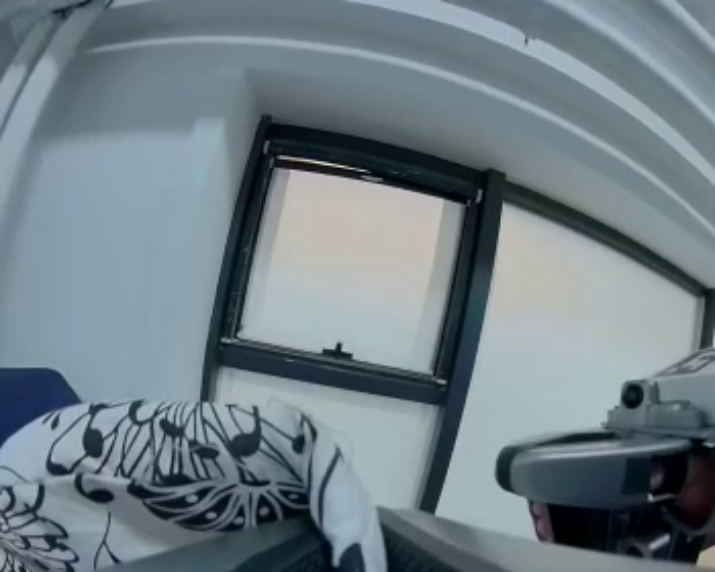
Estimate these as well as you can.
Prompt: Depth check: which is nearer the camera, pixel <289, 203> or pixel <199, 495>?
Response: pixel <199, 495>

Prompt: Which is the far one, pixel <178, 154> or pixel <483, 491>?
Response: pixel <483, 491>

Prompt: Pixel <121, 213>: less than 0.4m from camera?
Response: no

Prompt: Estimate the real-world distance between pixel <121, 213> and pixel <199, 495>. Measure in meters. A rough figure will do.
Response: 1.02

Prompt: how far between pixel <532, 297> and pixel <205, 395>
Measure in meters. A rough figure will do.
Response: 1.34

Prompt: How much more remote from the camera is pixel <532, 297> than pixel <205, 395>? Measure in meters. A rough figure will do.
Response: 0.20

